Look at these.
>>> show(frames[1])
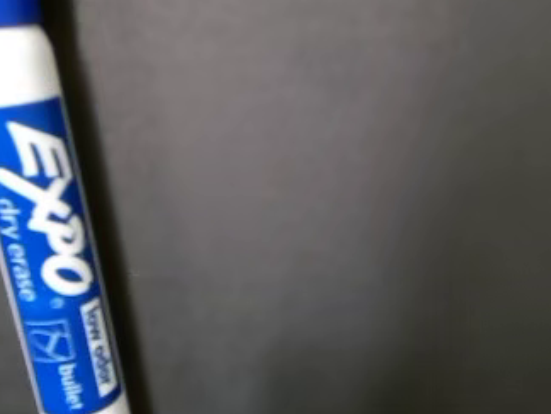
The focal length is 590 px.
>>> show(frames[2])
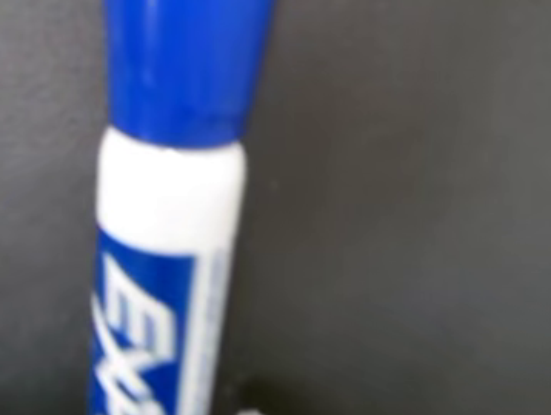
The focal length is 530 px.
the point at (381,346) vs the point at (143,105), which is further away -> point at (381,346)
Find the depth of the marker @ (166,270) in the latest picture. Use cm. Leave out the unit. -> 5.9
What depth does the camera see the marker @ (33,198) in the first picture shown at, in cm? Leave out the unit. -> 10.2
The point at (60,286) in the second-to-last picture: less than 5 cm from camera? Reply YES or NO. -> NO
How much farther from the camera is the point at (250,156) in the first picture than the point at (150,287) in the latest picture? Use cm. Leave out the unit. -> 5.6
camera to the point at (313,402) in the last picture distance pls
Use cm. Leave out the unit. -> 9.6
